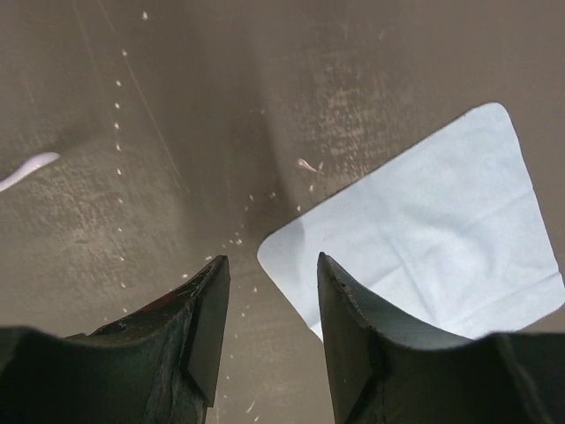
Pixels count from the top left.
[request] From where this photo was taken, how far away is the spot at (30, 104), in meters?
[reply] 0.138 m or so.
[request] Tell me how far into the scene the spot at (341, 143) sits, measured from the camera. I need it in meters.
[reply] Roughly 0.156 m.
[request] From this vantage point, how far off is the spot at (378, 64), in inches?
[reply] I'd estimate 5.7 in.
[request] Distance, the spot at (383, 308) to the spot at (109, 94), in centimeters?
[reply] Around 13.1 cm.
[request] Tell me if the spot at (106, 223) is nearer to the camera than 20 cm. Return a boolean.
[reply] True
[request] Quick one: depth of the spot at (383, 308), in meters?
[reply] Around 0.090 m.
